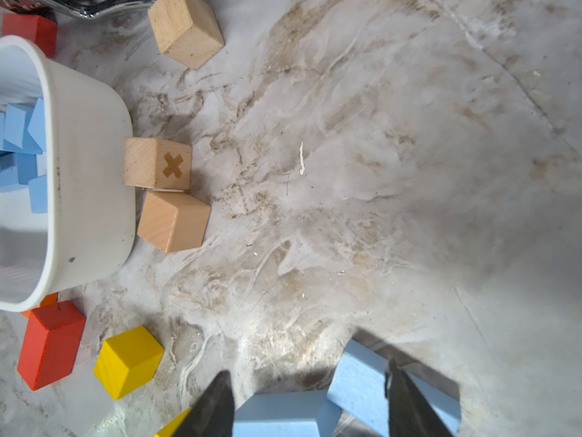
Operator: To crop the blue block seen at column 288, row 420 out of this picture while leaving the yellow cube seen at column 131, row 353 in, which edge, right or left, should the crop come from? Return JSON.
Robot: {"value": "right"}
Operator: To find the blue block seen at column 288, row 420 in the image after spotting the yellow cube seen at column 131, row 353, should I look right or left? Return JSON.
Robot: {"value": "right"}
